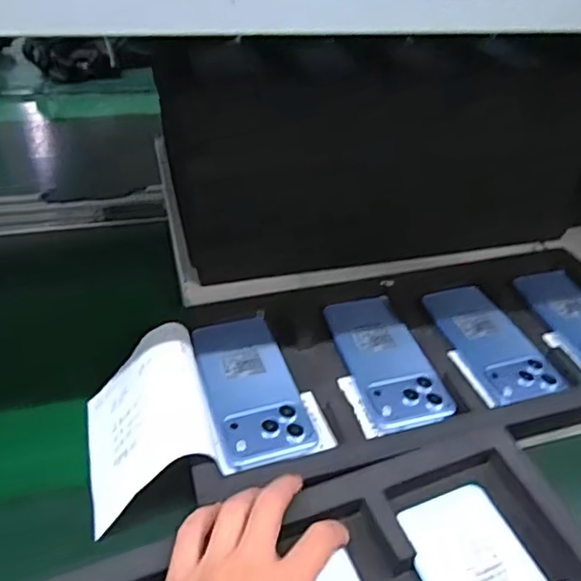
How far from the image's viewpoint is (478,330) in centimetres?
56.0

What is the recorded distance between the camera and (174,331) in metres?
0.503

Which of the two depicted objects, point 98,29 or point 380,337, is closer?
point 98,29

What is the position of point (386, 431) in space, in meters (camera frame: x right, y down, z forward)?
(0.080, 0.118, 0.472)

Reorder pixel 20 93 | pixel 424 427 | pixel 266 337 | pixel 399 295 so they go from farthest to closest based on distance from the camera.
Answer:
pixel 20 93
pixel 399 295
pixel 266 337
pixel 424 427

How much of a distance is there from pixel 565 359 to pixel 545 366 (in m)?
0.022

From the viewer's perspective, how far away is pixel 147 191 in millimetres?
815

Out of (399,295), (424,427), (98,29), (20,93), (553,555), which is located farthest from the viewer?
(20,93)

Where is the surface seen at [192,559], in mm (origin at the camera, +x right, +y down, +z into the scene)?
(-57, 157, 336)

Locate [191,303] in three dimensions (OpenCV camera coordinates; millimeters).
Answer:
(-103, 14, 600)

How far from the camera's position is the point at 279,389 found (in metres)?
0.487

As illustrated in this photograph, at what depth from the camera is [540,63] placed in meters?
0.637

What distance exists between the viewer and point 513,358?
53.1cm

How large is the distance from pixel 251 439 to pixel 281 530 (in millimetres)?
102

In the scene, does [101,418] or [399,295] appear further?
[399,295]

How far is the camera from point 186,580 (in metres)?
0.320

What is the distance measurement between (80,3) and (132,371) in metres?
0.292

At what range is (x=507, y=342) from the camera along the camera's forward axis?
21.55 inches

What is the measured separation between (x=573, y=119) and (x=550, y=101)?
3.4 cm

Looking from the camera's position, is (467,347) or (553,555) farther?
(467,347)

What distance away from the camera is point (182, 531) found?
0.350m

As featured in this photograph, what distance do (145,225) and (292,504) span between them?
1.693ft

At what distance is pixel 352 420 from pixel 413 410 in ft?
0.176
